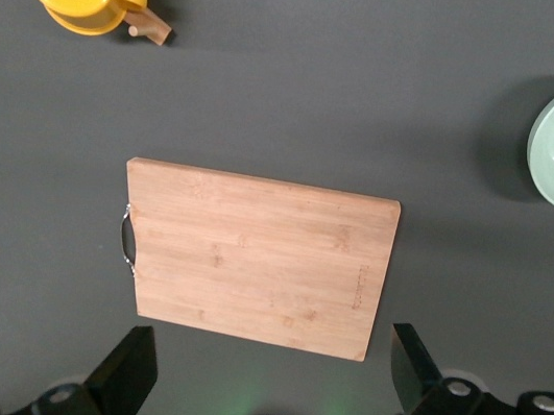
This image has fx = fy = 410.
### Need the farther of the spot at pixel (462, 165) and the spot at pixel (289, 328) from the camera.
The spot at pixel (289, 328)

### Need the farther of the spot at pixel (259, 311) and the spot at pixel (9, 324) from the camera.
The spot at pixel (9, 324)

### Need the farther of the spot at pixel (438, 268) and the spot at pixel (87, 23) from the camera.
The spot at pixel (438, 268)

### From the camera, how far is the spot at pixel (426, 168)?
43.8 centimeters

